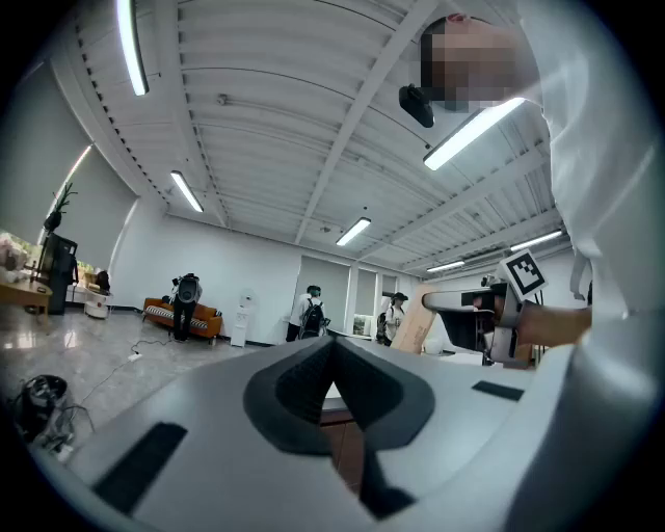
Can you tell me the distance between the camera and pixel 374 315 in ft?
15.356

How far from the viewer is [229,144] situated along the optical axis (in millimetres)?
1536

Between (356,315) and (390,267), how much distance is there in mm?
1890

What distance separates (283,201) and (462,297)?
9.736ft

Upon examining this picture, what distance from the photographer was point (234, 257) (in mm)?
3545

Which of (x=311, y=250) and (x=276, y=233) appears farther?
(x=311, y=250)

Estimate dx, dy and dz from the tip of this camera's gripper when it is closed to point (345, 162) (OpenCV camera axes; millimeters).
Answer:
(161, -1340, 1676)

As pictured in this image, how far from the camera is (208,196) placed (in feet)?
7.837

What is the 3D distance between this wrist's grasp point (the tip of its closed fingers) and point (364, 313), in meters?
4.790

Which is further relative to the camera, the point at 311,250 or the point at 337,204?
the point at 311,250

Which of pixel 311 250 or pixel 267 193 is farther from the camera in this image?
pixel 311 250

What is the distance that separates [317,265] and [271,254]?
1.266 metres

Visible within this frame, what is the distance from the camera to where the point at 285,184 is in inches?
89.40

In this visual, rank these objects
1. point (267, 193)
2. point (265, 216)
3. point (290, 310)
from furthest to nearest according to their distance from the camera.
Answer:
point (290, 310) → point (265, 216) → point (267, 193)

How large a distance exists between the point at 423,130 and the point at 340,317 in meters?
4.239

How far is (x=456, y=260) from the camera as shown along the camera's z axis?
3.867m

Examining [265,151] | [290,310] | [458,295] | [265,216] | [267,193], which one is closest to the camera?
[458,295]

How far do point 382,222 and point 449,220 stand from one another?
51.13 inches

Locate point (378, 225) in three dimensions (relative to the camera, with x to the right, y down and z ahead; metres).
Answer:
(0.963, -0.781, 3.121)

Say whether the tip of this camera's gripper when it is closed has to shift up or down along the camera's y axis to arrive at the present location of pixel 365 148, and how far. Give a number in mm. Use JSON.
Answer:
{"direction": "up", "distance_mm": 1388}

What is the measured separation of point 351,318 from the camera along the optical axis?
4312mm

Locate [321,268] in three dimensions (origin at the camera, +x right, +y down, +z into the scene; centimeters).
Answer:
(-29.6, 14.0, 433.6)

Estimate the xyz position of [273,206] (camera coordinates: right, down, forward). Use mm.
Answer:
(-1136, -1118, 2843)

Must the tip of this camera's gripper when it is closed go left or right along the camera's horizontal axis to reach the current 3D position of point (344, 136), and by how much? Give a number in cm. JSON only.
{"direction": "right", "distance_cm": 11.4}

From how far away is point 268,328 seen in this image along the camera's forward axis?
3.447 meters

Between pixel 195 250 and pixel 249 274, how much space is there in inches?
61.63

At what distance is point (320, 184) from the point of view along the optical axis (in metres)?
2.012
